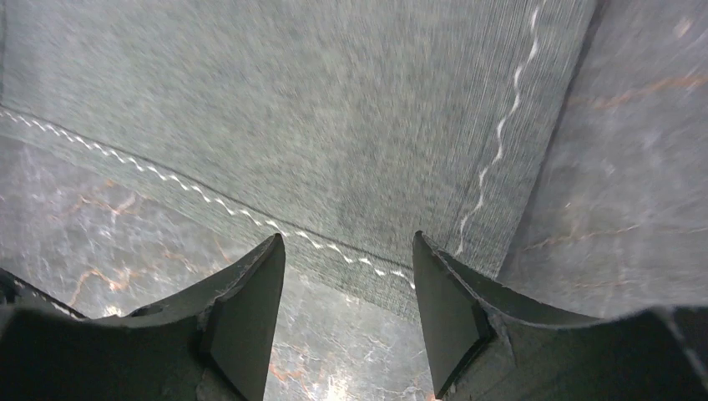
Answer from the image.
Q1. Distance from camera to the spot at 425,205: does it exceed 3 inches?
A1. yes

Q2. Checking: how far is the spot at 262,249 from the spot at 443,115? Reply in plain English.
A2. The distance from the spot at 262,249 to the spot at 443,115 is 4.3 inches.

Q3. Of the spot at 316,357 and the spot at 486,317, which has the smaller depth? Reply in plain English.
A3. Between the spot at 316,357 and the spot at 486,317, the lens is nearest to the spot at 486,317.

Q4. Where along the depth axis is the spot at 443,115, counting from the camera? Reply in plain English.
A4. The camera is separated from the spot at 443,115 by 7.0 inches.

